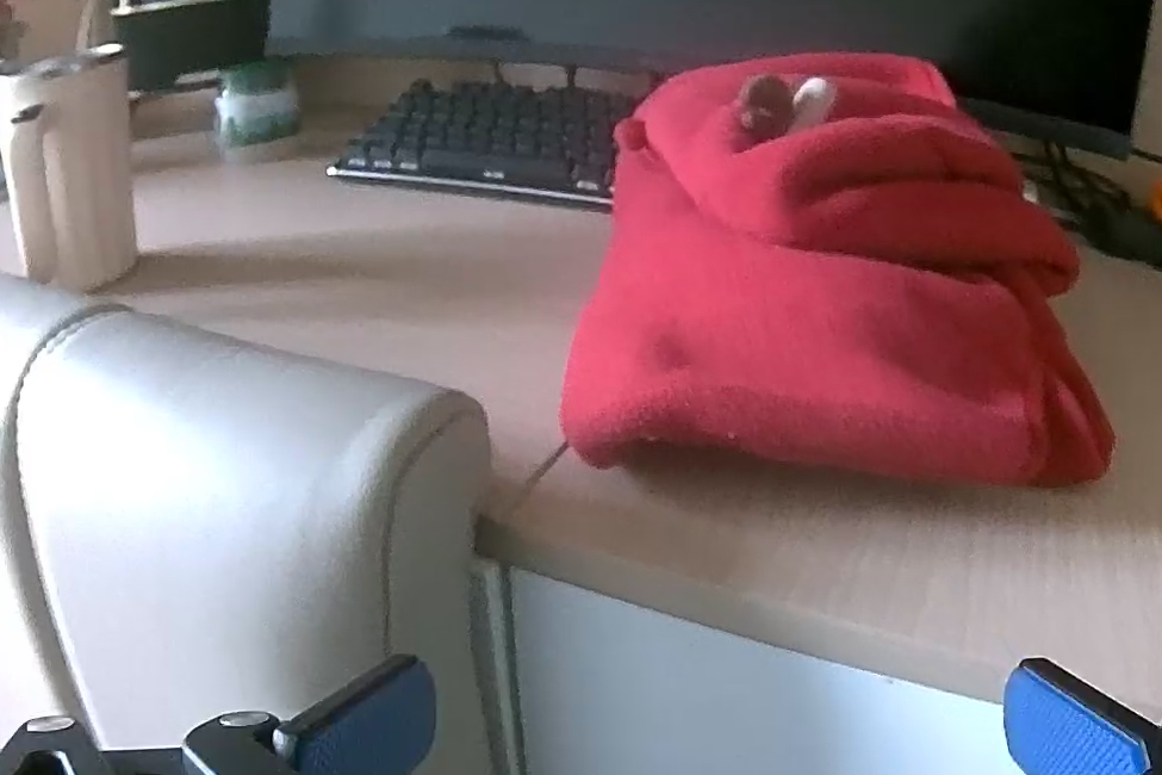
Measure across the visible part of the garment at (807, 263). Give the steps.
Real span ≈ 23.3 cm
Endpoints: (606, 254), (1075, 276)
Span in pixels = √((1075 - 606)² + (276 - 254)²) = 470 px
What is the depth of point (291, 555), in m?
0.23
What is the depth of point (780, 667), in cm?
30.7
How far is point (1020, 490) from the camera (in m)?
0.36
